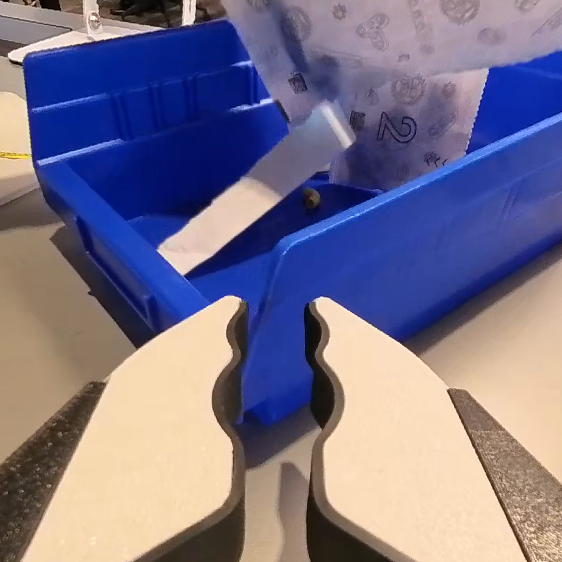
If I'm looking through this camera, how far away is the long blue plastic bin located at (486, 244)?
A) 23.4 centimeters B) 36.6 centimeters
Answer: A
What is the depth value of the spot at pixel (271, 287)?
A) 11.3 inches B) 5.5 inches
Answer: B
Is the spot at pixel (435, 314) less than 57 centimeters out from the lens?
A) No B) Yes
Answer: B
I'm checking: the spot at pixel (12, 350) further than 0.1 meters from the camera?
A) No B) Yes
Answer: B
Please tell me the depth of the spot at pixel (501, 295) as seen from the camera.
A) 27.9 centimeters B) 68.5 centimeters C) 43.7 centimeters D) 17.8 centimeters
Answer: A
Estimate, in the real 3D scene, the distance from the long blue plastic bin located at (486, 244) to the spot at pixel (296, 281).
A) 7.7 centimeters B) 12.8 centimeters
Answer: B
